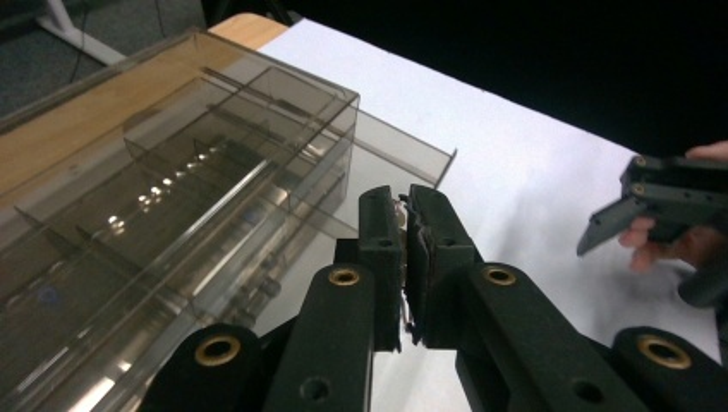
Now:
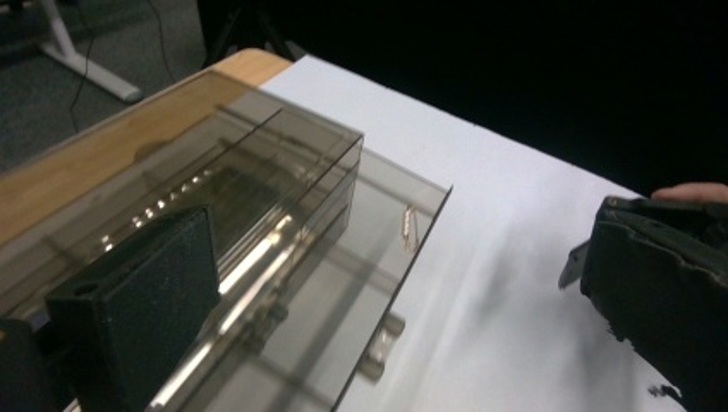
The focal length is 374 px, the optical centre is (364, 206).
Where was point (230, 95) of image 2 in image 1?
[217, 55]
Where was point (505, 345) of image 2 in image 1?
hidden
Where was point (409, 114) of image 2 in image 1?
[413, 79]
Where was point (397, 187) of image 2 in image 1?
[396, 153]
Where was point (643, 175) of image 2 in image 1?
[661, 145]
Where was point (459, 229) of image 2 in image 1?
[465, 199]
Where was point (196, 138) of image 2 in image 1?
[182, 103]
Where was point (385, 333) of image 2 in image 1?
hidden
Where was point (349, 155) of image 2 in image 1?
[343, 116]
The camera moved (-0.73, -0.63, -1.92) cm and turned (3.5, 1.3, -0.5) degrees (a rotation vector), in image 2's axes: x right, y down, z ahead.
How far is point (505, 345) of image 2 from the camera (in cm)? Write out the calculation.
In image 1: hidden, so can't triangulate
Estimated depth ≈ 28.2 cm
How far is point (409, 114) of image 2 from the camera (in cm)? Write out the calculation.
In image 1: (413, 79)
Lens distortion: small
Corrected for the turn = (413, 79) rotated by (-3.5, -1.3, 0.5) degrees = (405, 105)
Parallax in y = 105 - 114 = -9 px, too small to triangulate
Estimated depth ≈ 46.9 cm
